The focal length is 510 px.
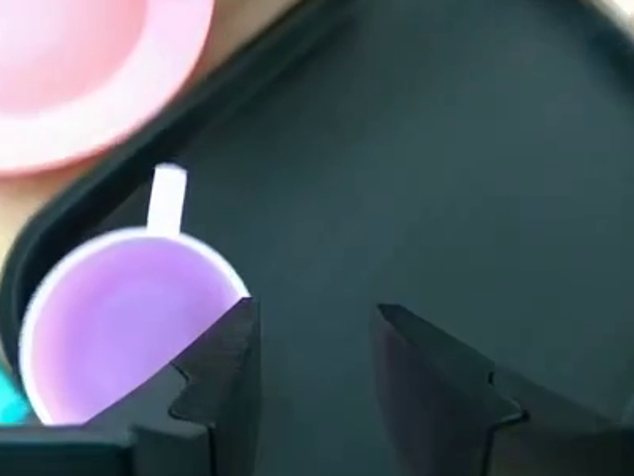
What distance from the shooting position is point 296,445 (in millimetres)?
283

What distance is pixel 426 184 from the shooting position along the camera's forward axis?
1.113 ft

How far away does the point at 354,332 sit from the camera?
30.5 centimetres

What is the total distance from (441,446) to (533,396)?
15mm

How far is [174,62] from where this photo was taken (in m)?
0.309

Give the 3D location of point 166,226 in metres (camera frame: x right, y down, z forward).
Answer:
(-0.086, -0.006, 0.286)

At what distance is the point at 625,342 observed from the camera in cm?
35.7

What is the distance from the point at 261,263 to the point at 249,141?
0.247ft

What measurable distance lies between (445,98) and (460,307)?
0.464 feet

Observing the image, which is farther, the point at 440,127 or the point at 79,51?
the point at 440,127

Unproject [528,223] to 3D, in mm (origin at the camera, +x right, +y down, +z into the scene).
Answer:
(140, -10, 355)

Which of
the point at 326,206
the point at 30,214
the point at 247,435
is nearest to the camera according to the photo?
the point at 247,435

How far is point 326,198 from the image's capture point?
317mm

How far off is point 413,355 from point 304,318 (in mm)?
220

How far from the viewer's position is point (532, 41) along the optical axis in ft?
1.277

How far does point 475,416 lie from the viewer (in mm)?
64

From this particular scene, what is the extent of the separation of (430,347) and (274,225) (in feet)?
0.745

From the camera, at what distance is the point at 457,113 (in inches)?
14.08

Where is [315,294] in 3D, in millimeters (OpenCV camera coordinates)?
(-2, 33, 303)

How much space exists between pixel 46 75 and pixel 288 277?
0.186m

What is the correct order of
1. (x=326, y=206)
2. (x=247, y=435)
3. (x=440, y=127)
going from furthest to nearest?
(x=440, y=127) → (x=326, y=206) → (x=247, y=435)

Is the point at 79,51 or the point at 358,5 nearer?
the point at 79,51

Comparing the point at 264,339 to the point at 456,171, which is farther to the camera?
the point at 456,171
